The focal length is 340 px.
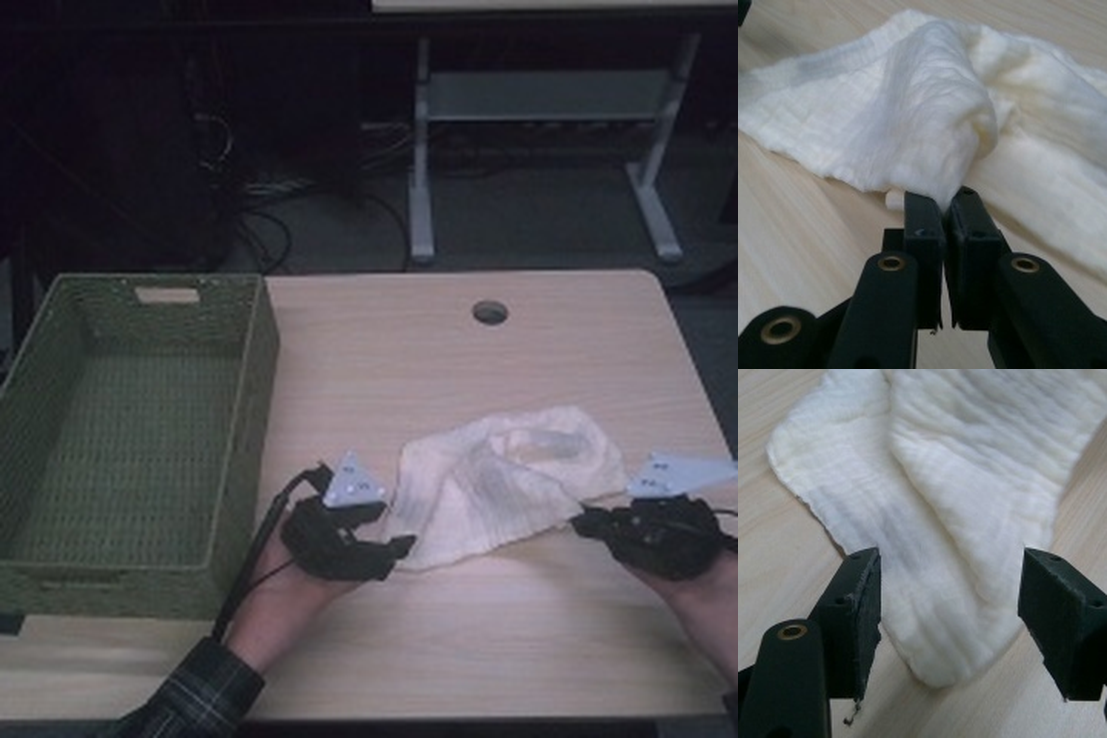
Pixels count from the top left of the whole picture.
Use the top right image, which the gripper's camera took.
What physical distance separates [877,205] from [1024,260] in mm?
115

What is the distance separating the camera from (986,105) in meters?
0.132

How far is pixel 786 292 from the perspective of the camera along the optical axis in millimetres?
151

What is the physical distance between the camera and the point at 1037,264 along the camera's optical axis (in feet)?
0.232

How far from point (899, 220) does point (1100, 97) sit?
124mm

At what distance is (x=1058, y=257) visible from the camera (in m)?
0.164

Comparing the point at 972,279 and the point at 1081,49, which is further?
the point at 1081,49

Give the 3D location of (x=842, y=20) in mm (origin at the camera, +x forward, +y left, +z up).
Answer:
(269, 66, 134)

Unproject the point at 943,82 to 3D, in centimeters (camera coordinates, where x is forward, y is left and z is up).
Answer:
(15.0, -0.9, 4.6)

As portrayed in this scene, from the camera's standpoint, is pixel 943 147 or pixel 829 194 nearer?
pixel 943 147

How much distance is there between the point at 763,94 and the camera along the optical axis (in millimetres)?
218

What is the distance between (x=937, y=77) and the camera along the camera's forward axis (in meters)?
0.157

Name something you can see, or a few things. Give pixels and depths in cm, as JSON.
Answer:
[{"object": "cloth", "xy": [941, 131], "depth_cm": 11.8}]

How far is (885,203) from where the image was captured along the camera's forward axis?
0.178 metres

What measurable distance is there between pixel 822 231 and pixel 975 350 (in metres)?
0.091

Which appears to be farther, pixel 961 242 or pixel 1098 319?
pixel 961 242

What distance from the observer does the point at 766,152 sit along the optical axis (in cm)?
19.5

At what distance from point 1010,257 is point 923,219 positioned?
0.023 m
